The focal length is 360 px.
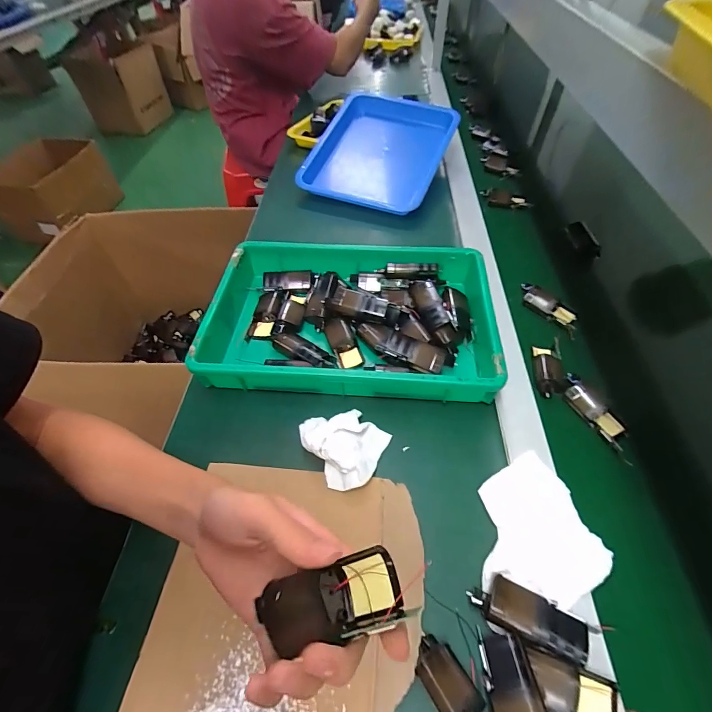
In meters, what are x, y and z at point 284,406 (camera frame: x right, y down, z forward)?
(-0.089, 0.063, 0.451)

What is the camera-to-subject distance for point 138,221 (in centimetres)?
94.7

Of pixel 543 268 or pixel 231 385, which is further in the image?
pixel 543 268

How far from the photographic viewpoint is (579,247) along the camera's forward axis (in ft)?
2.181

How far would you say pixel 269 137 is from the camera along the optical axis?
1.276 meters

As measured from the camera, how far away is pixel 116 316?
1137 mm

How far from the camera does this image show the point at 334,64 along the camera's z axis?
1.050m

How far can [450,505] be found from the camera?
37.8cm

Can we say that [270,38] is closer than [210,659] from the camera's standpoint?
No

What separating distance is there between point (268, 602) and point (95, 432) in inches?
9.53

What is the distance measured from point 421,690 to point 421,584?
0.238ft

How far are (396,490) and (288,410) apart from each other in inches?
6.25

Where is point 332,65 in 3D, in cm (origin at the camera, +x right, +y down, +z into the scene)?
(-6.7, -84.0, 105.0)

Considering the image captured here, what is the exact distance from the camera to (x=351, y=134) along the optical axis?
2.768ft

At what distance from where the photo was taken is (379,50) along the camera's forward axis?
4.803 ft

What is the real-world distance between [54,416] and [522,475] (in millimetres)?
477

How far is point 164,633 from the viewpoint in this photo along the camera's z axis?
312 mm

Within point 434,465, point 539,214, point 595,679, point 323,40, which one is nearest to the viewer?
point 595,679

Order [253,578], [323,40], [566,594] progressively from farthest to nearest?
[323,40] → [566,594] → [253,578]

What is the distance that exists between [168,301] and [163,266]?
0.435ft

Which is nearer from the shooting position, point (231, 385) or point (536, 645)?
point (536, 645)

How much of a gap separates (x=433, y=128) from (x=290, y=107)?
0.720 meters

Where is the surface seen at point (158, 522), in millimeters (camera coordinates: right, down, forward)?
(-156, 131, 286)
